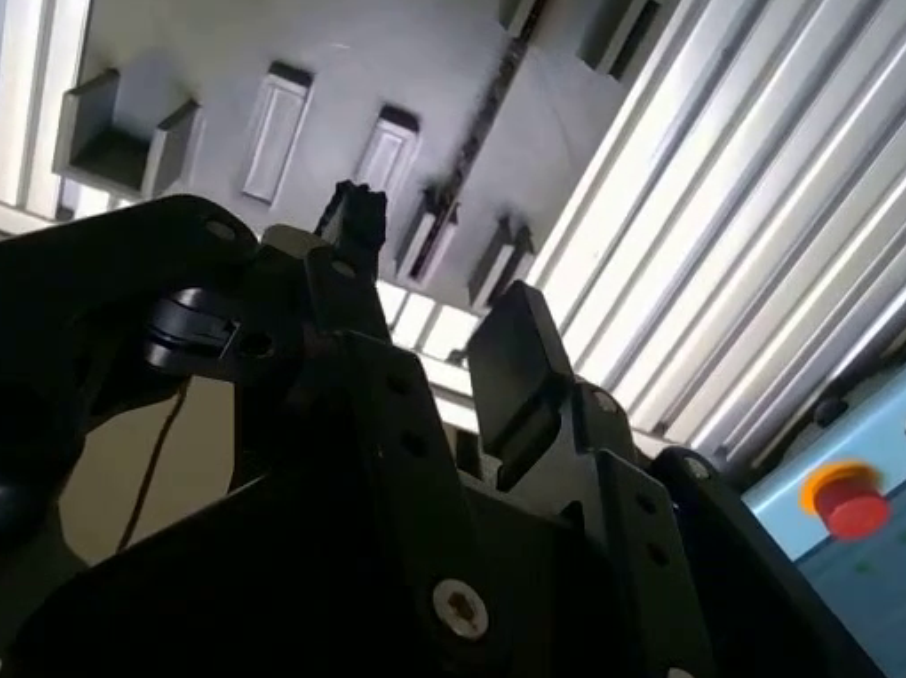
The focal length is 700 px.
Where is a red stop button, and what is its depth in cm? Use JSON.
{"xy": [853, 510], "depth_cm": 32.1}
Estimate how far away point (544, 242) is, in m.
0.32
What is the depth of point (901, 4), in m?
0.27
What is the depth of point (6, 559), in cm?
6.2
